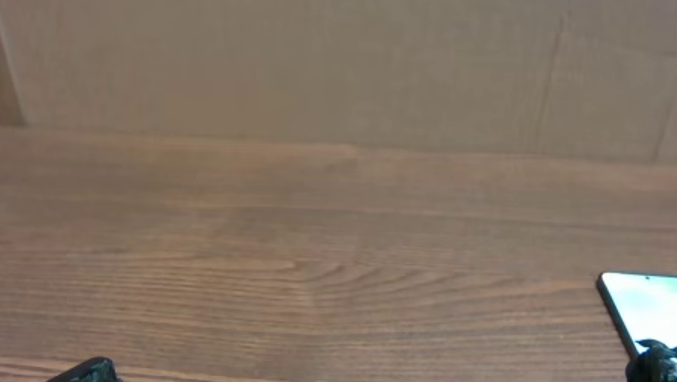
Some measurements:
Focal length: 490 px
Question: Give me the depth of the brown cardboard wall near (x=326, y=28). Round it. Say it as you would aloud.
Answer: Twenty-two inches

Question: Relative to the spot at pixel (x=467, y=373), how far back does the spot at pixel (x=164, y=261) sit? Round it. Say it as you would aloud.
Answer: Four inches

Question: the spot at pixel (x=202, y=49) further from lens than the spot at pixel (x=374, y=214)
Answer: Yes

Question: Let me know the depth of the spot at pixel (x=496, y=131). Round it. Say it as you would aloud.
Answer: Twenty-four inches

